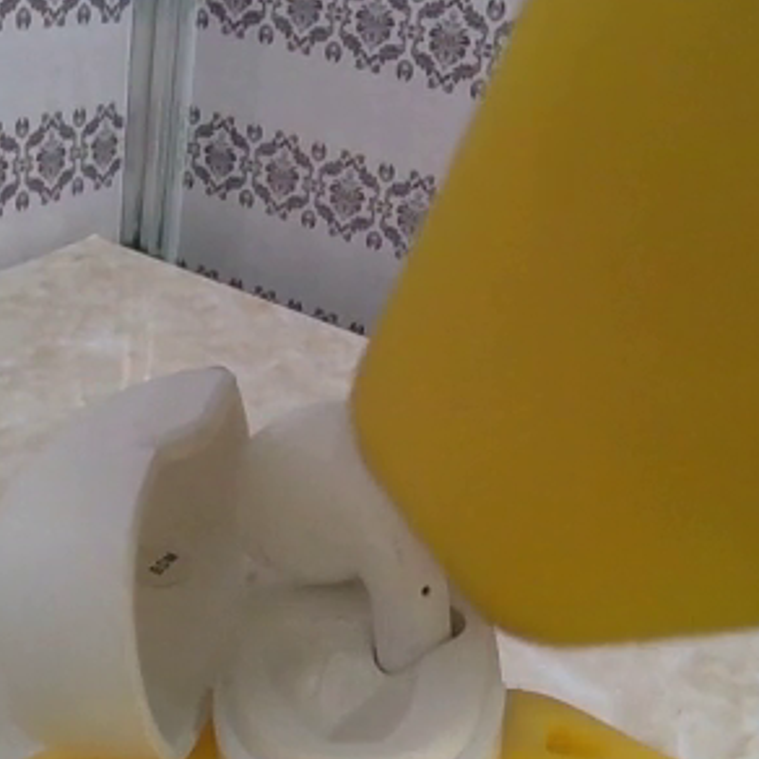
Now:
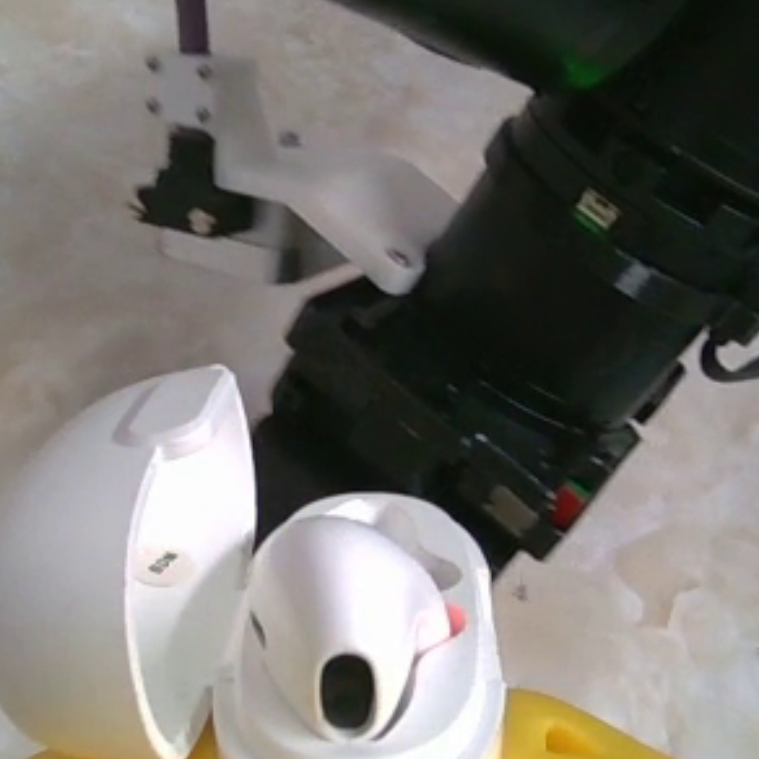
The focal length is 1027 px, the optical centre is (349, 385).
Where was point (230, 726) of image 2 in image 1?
moved
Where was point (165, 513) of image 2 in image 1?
moved
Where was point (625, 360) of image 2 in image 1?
moved
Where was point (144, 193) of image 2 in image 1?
hidden
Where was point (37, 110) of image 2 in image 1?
hidden
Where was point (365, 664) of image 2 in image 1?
moved
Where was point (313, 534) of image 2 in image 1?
moved
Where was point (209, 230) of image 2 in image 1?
out of view
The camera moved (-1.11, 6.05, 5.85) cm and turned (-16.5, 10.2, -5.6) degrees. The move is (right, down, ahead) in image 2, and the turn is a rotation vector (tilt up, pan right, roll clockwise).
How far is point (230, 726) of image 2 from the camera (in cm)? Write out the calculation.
Same point in image 1: it moved, so can't triangulate
Depth: about 6.9 cm
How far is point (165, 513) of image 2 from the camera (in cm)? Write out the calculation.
Same point in image 1: it moved, so can't triangulate
Depth: about 7.1 cm
